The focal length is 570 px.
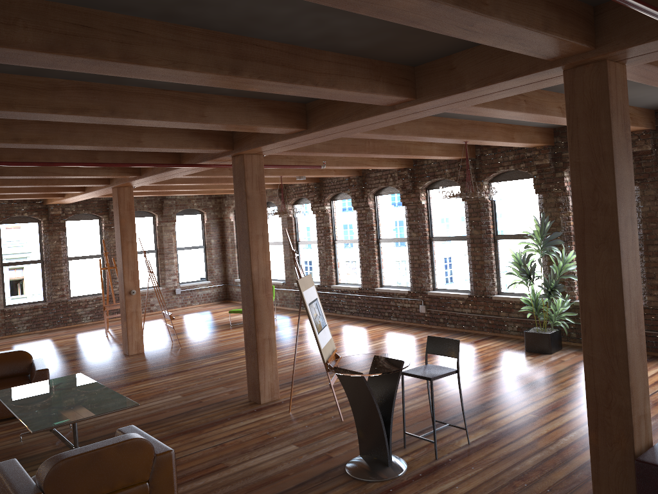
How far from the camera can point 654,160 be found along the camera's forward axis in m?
7.73

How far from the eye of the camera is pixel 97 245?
14967mm

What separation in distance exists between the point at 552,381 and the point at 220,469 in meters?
4.26

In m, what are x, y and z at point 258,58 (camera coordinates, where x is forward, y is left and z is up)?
(3.68, 0.45, 1.04)

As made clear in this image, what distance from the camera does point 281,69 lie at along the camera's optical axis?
12.4 ft

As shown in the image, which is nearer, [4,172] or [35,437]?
[35,437]

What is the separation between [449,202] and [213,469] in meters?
4.28

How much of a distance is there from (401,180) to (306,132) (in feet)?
18.4

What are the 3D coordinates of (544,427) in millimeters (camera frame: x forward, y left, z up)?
(5635, -2134, -2045)

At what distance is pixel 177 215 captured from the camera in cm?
1642

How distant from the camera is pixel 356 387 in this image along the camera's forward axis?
15.9 ft

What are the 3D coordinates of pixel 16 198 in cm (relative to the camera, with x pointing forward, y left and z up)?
(1194, 655, 47)

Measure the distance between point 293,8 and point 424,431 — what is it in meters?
4.34

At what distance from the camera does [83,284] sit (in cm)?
1469

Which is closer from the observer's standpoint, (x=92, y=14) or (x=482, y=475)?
(x=92, y=14)

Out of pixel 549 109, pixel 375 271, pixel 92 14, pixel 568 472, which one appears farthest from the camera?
pixel 375 271

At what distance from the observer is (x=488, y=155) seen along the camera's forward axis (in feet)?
32.2

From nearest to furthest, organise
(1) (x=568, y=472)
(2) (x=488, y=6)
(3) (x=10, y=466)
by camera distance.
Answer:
(2) (x=488, y=6), (3) (x=10, y=466), (1) (x=568, y=472)

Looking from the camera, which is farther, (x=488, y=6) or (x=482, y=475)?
(x=482, y=475)

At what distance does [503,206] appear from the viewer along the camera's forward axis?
992cm

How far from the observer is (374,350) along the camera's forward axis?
9.42 meters

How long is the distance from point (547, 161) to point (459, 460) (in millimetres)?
5341

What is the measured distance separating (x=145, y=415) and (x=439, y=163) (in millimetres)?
6649
